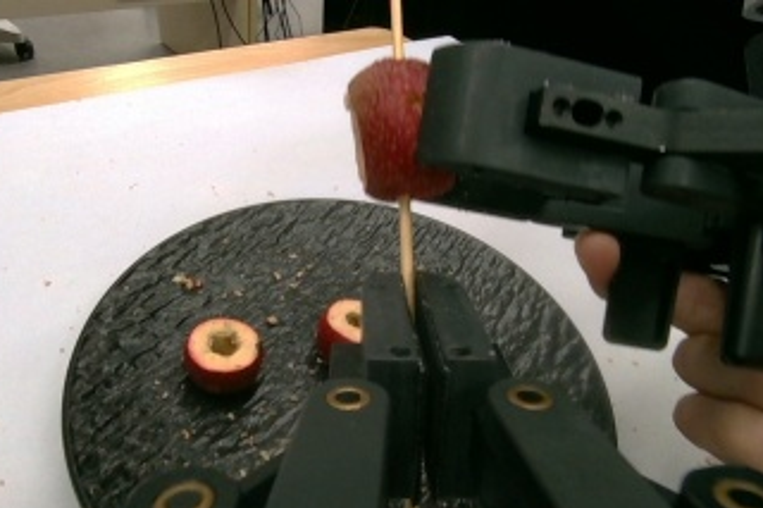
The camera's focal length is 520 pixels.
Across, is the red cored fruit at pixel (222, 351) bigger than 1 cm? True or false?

True

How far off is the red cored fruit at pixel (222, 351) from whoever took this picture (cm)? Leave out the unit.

19.9

